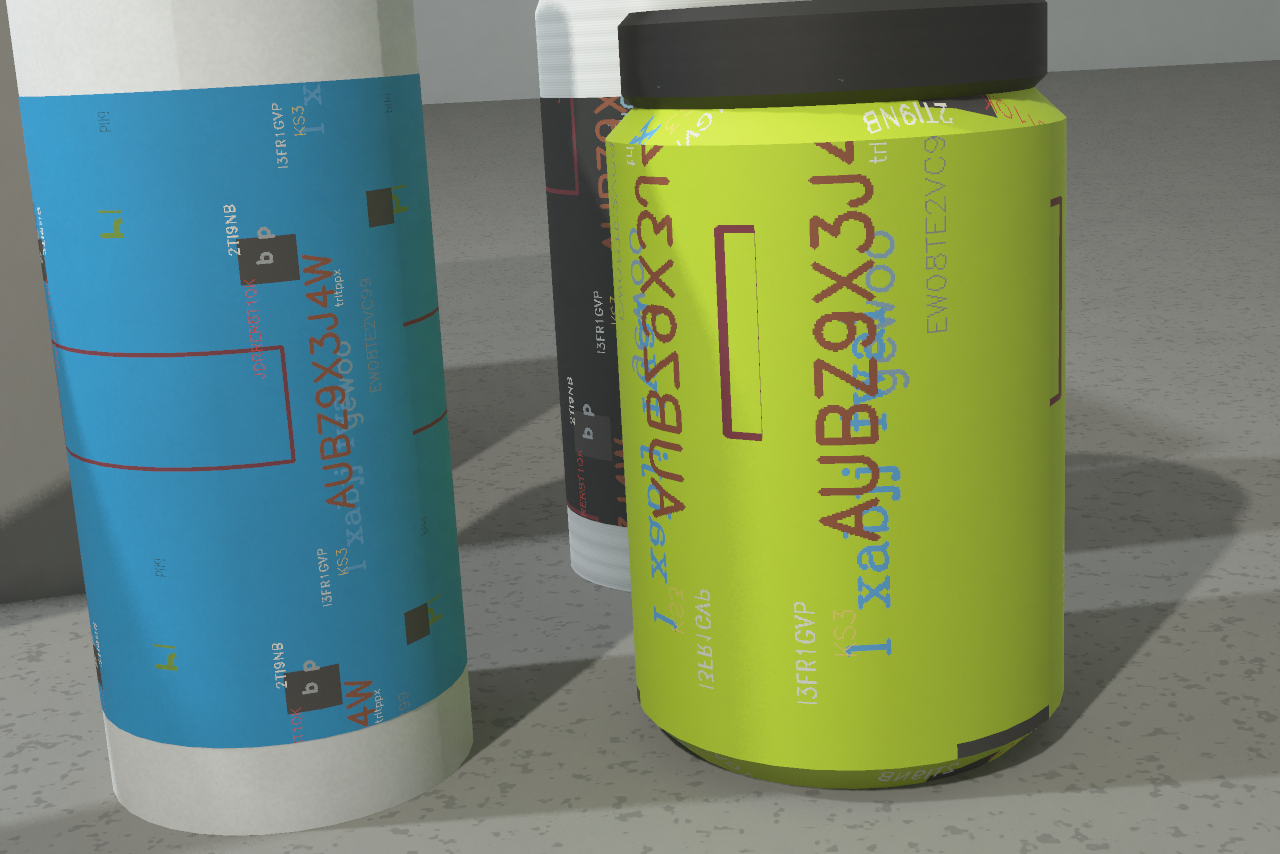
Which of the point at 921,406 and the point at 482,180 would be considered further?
the point at 482,180

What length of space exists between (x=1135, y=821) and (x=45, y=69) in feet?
0.650

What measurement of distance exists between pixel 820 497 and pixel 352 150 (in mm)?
88

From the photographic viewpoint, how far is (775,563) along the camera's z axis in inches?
10.12

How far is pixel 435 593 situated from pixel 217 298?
0.204 feet

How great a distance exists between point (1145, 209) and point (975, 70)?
82.6 cm

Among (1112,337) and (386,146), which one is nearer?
(386,146)

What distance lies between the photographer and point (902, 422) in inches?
9.82

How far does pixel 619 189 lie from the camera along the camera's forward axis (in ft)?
0.874

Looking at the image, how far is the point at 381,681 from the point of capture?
0.267 m

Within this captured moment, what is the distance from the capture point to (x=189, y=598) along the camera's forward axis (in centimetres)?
25.6

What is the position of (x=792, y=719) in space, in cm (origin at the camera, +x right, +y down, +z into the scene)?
(2.4, 4.6, 26.2)

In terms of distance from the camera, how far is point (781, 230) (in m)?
0.244

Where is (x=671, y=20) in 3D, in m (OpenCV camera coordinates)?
(0.005, -0.061, 0.251)

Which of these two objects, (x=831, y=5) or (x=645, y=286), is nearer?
(x=831, y=5)

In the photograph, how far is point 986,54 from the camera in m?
0.246

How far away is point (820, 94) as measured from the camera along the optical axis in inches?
9.52
